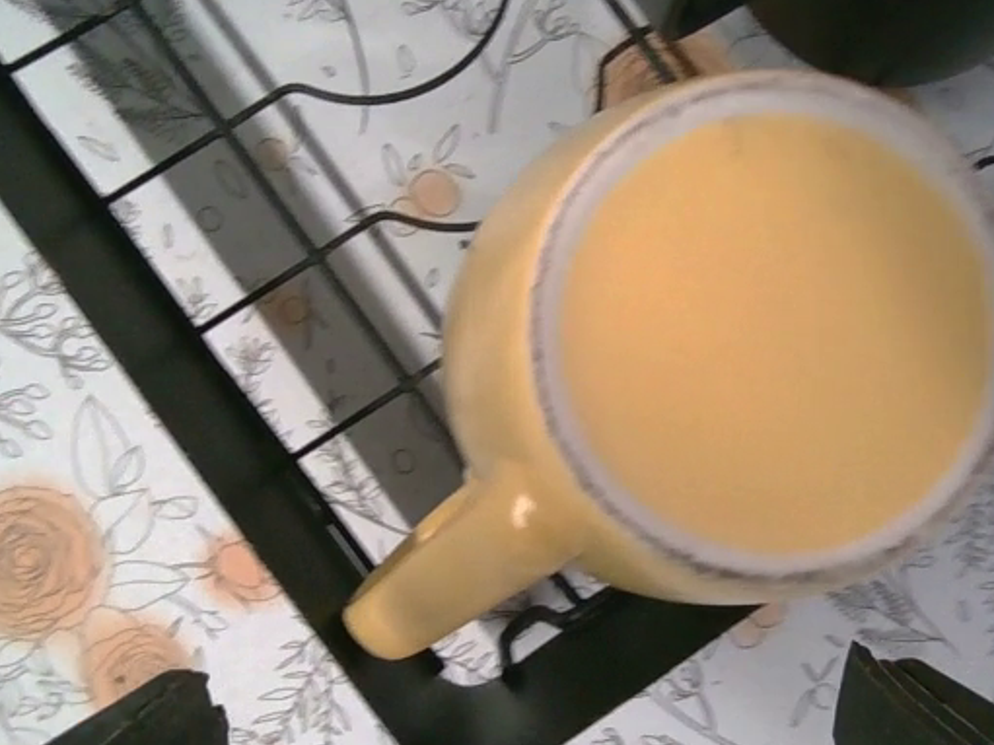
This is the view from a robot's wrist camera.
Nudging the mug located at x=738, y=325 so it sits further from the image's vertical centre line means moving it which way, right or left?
Right
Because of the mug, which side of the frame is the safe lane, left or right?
Left
